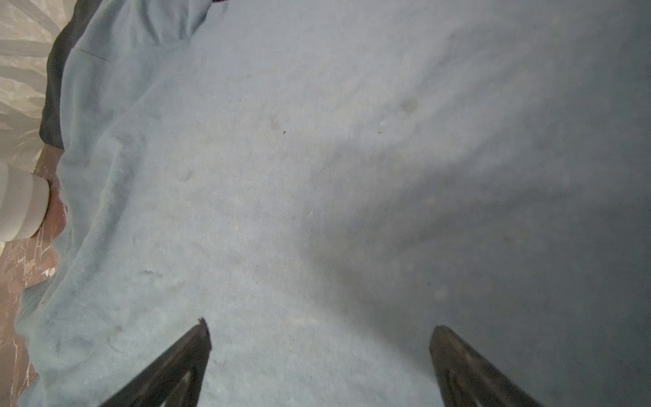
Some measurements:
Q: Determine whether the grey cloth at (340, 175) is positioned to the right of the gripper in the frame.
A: yep
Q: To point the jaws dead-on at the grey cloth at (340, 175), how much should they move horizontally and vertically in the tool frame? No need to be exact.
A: 2 centimetres to the right, 4 centimetres up.
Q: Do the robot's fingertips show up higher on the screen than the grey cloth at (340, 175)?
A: Nope.
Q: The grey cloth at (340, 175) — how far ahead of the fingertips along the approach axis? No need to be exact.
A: About 8 centimetres.
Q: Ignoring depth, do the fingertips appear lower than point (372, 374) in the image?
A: Nope.
